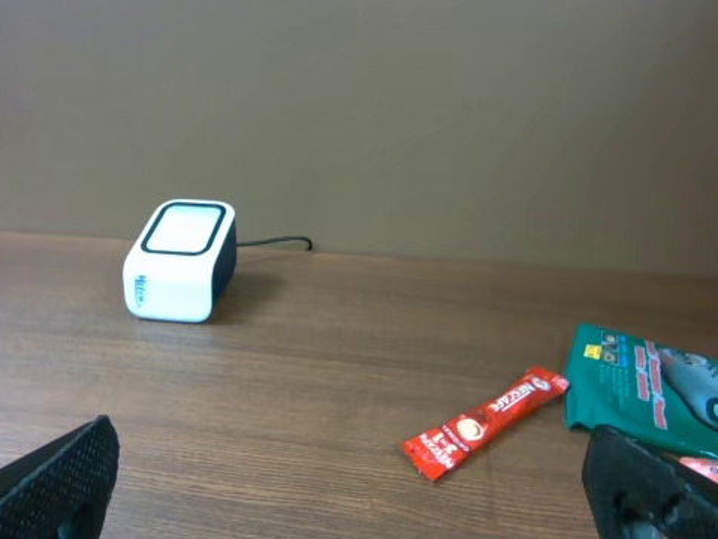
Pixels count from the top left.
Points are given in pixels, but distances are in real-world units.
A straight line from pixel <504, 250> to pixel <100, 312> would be 47.9 cm long.
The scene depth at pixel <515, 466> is 33.2 cm.
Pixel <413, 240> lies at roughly 63.4 cm from the camera.
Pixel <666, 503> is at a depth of 7.2 cm.
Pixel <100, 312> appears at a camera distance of 48.9 cm.
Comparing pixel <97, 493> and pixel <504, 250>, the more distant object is pixel <504, 250>.
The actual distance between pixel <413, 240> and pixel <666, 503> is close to 56.8 cm.
